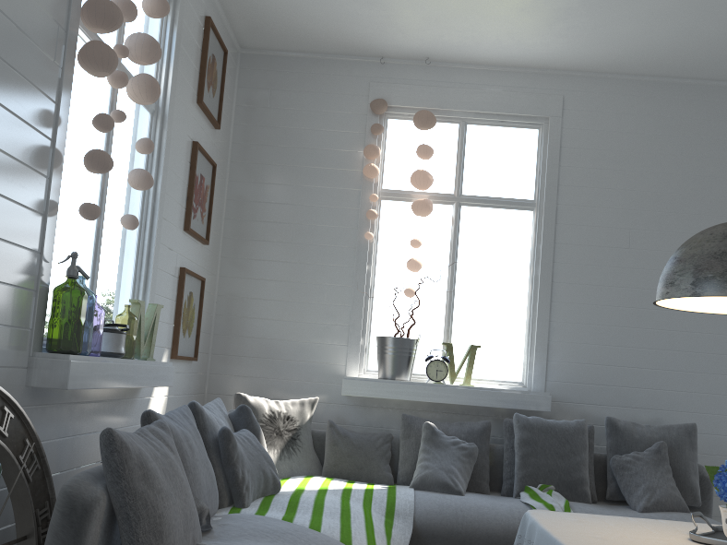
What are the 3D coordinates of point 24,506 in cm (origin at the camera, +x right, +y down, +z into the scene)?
(-119, 82, 286)

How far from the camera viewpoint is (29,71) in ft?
9.89

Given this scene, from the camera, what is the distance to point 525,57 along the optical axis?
6.12m

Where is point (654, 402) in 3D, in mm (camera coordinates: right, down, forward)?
(2149, 960, 5971)

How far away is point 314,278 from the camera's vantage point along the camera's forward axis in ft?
20.3

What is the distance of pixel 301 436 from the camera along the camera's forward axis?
5528 mm

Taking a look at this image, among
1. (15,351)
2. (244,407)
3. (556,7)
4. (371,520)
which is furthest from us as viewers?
(556,7)

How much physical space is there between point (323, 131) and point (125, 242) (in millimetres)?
2383

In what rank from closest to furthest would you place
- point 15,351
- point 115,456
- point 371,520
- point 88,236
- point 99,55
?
point 115,456
point 15,351
point 99,55
point 88,236
point 371,520

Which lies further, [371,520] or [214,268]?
[214,268]

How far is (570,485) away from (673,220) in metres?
2.23

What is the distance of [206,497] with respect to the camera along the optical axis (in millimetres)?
3585

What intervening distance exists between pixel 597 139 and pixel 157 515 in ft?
15.4

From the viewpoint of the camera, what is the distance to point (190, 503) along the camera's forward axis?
3016 millimetres

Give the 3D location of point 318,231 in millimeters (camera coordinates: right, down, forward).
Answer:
(-339, -313, 6233)

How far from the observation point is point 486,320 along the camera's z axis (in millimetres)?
6165

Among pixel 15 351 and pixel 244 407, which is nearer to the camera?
pixel 15 351

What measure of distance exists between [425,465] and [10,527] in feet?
9.11

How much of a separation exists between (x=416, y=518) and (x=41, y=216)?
8.79ft

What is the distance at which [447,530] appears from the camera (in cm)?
458

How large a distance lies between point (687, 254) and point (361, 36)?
3.74m

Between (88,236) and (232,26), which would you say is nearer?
(88,236)

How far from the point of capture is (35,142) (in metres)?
3.10
